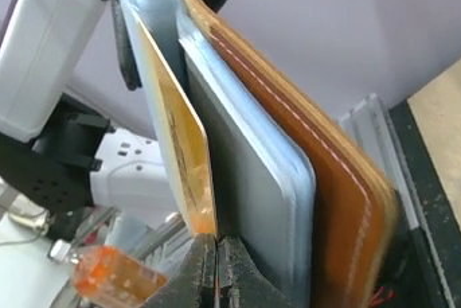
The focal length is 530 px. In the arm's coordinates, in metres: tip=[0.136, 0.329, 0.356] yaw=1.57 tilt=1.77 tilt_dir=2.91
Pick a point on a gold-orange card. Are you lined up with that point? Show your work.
Gold-orange card: pixel (183, 145)
Where the gripper would land if lowered straight down: (217, 241)
Error right in the picture ≈ 0.014 m (measured parallel to the ground, though from here the point appears left of the landing spot)
Error up in the picture ≈ 0.009 m
Picture right, in the arm's axes = (cos(yaw), sin(yaw)) = (cos(1.57), sin(1.57)) = (0.001, 1.000)
Picture up, in the arm's axes = (-sin(yaw), cos(yaw)) = (-1.000, 0.001)
Move = error right * picture right + error up * picture up = 0.014 * (0.001, 1.000) + 0.009 * (-1.000, 0.001) = (-0.009, 0.014) m
Goal = tip + move = (0.136, 0.329) + (-0.009, 0.014) = (0.127, 0.343) m
Distance to move = sqrt((-0.009)^2 + 0.014^2) = 0.017 m
Lined up (within 0.02 m)? 0.017 < 0.02, so yes
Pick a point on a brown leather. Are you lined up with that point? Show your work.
Brown leather: pixel (356, 206)
Where the gripper would land if lowered straight down: (217, 241)
Error right in the picture ≈ 0.046 m
Error up in the picture ≈ -0.033 m (measured parallel to the ground, though from here the point appears above the landing spot)
Picture right, in the arm's axes = (cos(yaw), sin(yaw)) = (cos(1.57), sin(1.57)) = (0.001, 1.000)
Picture up, in the arm's axes = (-sin(yaw), cos(yaw)) = (-1.000, 0.001)
Move = error right * picture right + error up * picture up = 0.046 * (0.001, 1.000) + (-0.033) * (-1.000, 0.001) = (0.033, 0.046) m
Goal = tip + move = (0.136, 0.329) + (0.033, 0.046) = (0.169, 0.375) m
Distance to move = sqrt(0.033^2 + 0.046^2) = 0.057 m
Lined up (within 0.02 m)? 0.057 >= 0.02, so no
